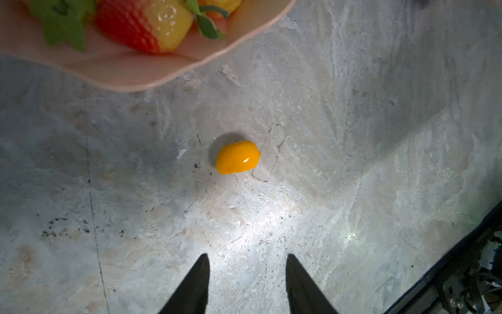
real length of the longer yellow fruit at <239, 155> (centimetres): 3.9
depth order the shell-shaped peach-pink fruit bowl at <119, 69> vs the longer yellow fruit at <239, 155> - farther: longer yellow fruit
